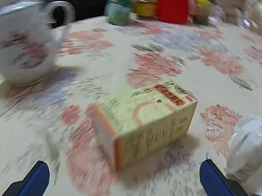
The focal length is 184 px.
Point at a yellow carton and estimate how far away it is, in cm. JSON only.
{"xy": [146, 124], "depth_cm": 15.7}
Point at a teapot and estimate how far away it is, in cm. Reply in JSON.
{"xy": [21, 47], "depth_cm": 24.3}
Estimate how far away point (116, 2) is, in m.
0.550
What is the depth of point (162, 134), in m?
0.180
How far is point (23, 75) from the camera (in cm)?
26.7
